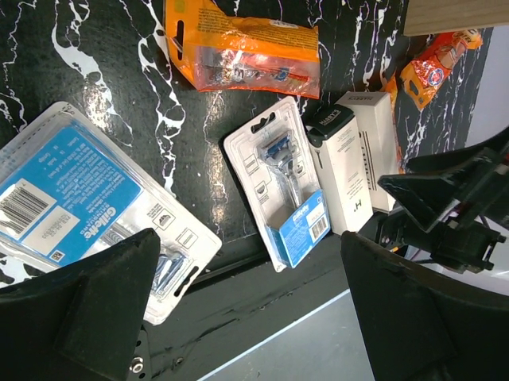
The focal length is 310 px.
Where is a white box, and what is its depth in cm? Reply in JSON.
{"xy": [332, 135], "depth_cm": 34.5}
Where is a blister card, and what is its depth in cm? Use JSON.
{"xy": [267, 151], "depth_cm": 32.3}
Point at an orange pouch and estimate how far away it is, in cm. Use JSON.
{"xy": [221, 51], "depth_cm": 25.0}
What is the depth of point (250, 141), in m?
0.314
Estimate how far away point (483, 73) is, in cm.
67.6
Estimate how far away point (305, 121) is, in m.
0.363
